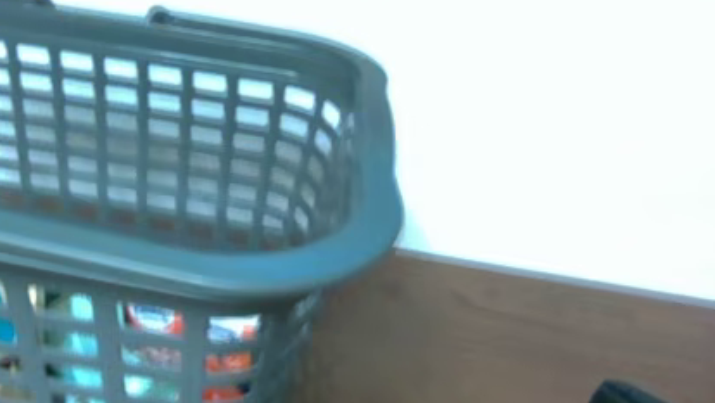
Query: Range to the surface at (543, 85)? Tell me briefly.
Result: The camera sees the surface at (543, 85) at a depth of 60 cm.
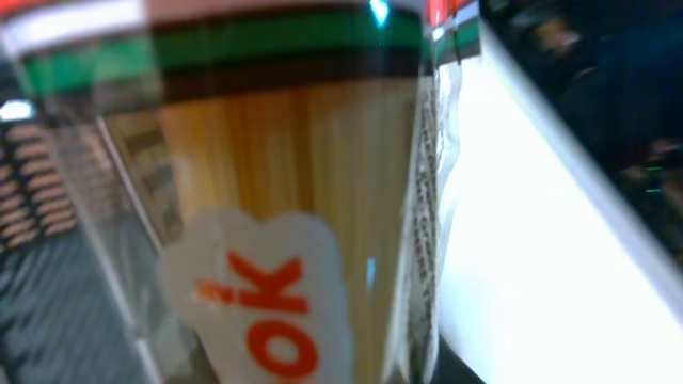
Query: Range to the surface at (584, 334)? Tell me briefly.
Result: The camera sees the surface at (584, 334) at a depth of 36 cm.
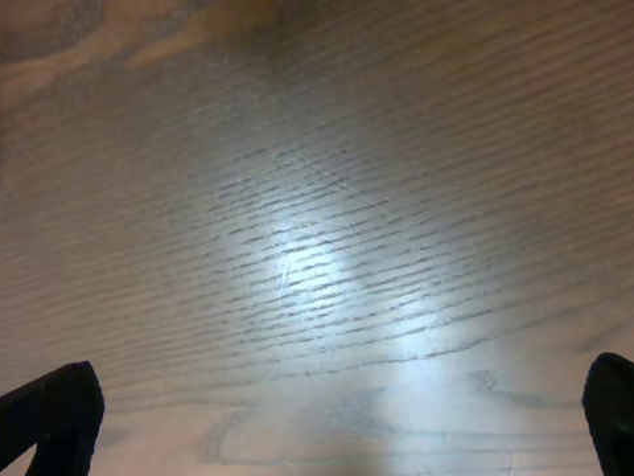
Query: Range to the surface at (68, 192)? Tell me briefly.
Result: The camera sees the surface at (68, 192) at a depth of 20 cm.
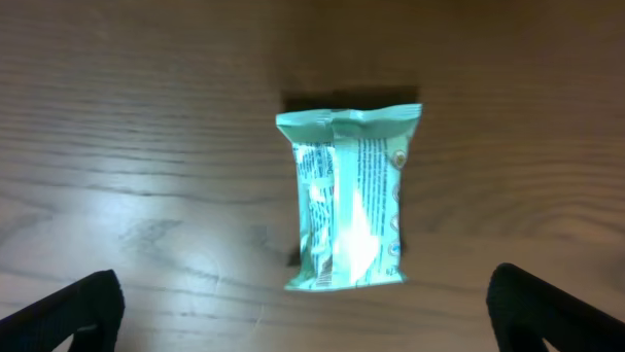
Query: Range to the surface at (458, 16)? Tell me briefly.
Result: The camera sees the surface at (458, 16) at a depth of 20 cm.
